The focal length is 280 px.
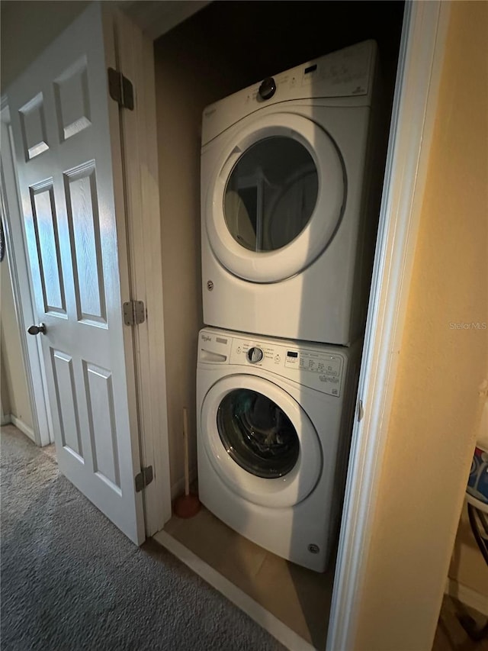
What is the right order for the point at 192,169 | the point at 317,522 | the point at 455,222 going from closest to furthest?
the point at 455,222, the point at 317,522, the point at 192,169

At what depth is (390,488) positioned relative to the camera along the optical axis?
25.9 inches

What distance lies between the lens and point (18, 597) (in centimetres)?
102

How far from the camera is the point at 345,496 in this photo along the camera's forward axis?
2.37 feet

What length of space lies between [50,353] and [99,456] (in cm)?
57

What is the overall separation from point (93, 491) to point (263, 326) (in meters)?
1.19

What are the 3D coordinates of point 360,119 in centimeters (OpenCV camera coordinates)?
(33, -58, 77)

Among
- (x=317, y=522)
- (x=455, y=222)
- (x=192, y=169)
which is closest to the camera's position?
(x=455, y=222)

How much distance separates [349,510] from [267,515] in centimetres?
52

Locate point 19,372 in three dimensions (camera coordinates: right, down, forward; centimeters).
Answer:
(-151, 31, 186)

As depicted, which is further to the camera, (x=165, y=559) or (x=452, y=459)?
(x=165, y=559)

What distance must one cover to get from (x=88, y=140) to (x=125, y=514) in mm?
1472

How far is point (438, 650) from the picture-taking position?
0.88m

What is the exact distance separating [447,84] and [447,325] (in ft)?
1.44

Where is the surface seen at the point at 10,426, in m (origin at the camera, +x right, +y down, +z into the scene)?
(-1.73, 0.74, 2.04)

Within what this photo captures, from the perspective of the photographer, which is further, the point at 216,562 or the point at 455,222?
the point at 216,562

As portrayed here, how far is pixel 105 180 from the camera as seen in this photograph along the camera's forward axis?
3.00 ft

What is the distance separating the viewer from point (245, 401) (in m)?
1.23

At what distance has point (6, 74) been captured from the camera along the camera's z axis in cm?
126

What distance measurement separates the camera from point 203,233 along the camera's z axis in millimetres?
1122

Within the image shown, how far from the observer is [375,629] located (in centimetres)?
77

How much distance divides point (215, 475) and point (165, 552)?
1.19 feet

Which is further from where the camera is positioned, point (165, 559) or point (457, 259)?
point (165, 559)
